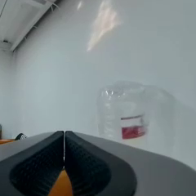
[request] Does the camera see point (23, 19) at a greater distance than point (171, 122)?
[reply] yes
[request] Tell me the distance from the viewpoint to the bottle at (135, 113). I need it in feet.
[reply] Roughly 1.8 feet from the viewpoint.
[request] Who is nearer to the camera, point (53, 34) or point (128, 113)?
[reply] Going with point (128, 113).
